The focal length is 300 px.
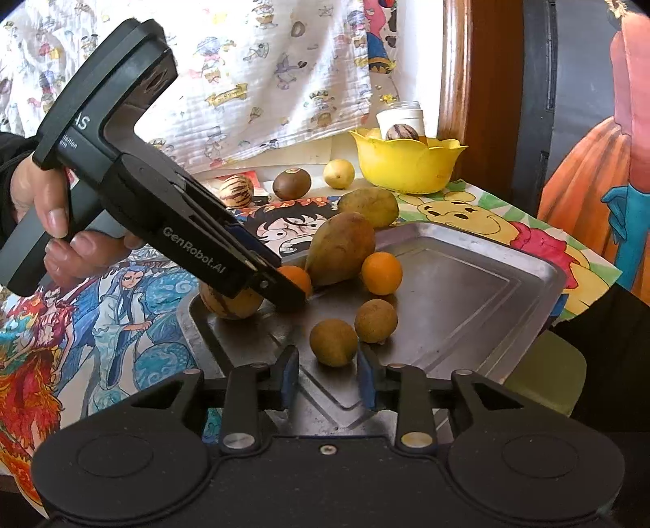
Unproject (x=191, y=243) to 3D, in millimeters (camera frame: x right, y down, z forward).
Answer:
(-60, -16, 124)

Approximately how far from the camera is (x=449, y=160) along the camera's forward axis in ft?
1.451

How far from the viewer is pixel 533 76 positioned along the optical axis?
47.8 centimetres

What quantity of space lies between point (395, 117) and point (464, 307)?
363 mm

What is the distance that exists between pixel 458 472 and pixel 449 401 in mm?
49

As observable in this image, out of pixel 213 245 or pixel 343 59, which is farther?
pixel 343 59

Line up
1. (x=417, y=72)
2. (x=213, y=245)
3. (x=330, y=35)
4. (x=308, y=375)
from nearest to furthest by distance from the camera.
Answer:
(x=213, y=245) → (x=308, y=375) → (x=330, y=35) → (x=417, y=72)

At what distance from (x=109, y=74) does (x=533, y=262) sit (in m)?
0.353

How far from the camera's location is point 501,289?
23.3cm

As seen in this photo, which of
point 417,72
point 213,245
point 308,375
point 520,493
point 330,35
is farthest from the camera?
point 417,72

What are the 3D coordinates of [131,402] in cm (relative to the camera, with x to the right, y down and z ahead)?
(-5.1, 3.2, 6.2)

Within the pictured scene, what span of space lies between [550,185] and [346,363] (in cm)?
69.9

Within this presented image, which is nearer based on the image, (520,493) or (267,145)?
(520,493)

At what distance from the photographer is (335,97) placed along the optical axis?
49.6cm

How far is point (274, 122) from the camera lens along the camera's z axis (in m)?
0.487

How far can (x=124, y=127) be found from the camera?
0.122 m

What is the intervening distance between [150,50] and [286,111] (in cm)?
44.5

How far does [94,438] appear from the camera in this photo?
43 millimetres

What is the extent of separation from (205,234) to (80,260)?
86 millimetres

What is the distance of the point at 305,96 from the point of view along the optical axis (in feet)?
1.566

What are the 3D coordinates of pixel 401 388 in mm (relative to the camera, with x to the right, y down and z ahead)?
(22, 32, 84)

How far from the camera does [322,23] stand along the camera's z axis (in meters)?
0.413

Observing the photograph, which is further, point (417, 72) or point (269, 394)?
point (417, 72)
